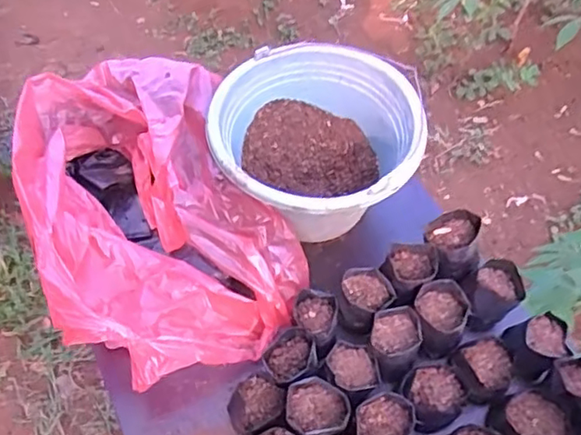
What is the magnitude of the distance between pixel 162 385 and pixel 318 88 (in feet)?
1.445

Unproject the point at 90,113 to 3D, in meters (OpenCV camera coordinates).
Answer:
(-0.270, -0.141, 0.802)

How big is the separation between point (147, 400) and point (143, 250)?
7.22 inches

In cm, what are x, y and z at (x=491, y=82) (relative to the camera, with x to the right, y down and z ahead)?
(61.6, -41.6, 194.3)

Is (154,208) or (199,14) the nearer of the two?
(154,208)

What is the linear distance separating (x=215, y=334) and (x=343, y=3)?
77.02 inches

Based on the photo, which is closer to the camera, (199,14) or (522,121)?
(522,121)

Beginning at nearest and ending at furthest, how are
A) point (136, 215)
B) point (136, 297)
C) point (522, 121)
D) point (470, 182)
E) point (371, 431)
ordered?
point (371, 431) < point (136, 297) < point (136, 215) < point (470, 182) < point (522, 121)

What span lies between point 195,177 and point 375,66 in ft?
0.891

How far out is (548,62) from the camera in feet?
6.914

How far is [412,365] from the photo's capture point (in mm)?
683

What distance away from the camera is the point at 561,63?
6.933ft

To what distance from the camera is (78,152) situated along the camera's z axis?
2.629 feet

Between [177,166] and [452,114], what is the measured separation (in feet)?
4.894

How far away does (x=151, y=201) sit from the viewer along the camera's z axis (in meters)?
0.754

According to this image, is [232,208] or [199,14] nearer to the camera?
[232,208]

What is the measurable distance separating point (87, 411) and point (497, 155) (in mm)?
1372

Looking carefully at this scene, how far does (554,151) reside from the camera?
6.222 ft

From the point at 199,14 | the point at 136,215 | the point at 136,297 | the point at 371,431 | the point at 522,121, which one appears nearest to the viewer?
the point at 371,431

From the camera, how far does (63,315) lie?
0.605m

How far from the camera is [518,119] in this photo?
2.001m

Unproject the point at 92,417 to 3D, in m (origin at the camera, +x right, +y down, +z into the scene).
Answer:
(-0.480, 0.485, 1.403)

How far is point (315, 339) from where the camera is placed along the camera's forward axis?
67.0 centimetres
